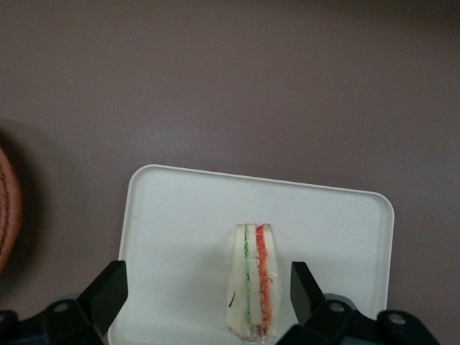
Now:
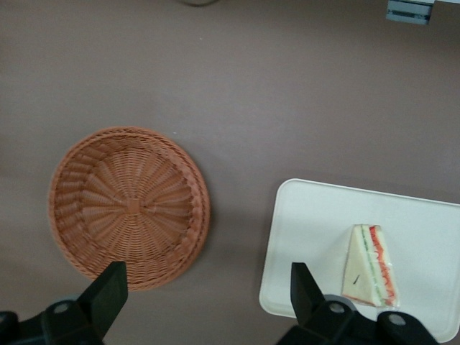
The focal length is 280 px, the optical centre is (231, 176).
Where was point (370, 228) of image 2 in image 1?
[257, 228]
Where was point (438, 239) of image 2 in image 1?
[346, 239]
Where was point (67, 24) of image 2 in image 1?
out of view
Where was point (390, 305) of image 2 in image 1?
[263, 333]
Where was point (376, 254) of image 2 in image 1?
[258, 262]
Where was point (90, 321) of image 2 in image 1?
on the gripper
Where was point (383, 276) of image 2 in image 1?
[261, 291]
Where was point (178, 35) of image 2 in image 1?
out of view
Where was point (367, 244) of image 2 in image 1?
[248, 249]
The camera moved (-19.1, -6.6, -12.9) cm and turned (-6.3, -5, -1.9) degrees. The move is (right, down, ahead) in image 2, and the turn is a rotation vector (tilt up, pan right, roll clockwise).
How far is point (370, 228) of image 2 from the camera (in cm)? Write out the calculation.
In image 1: (257, 228)
Lens distortion: small
Without the rotation = (257, 228) rotated by (6.3, 5, 1.9) degrees = (280, 198)
Shift in x = 280 − 370 = -90 px
Pixels from centre = 280 − 231 = 49 px
Depth = (focal length × move right − pixels from centre × move ahead) / shift = (280 × (-19.1) − 49 × (-12.9)) / (-90) = (-5348 − (-632.1)) / (-90) = -4715.9 / (-90) = 52.4 cm
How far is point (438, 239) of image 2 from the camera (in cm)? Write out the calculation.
In image 1: (346, 239)
Lens distortion: small
Without the rotation = (346, 239) rotated by (6.3, 5, 1.9) degrees = (371, 213)
Shift in x = 371 − 438 = -67 px
Pixels from centre = 371 − 231 = 140 px
Depth = (focal length × move right − pixels from centre × move ahead) / shift = (280 × (-19.1) − 140 × (-12.9)) / (-67) = (-5348 − (-1806)) / (-67) = -3542 / (-67) = 52.9 cm
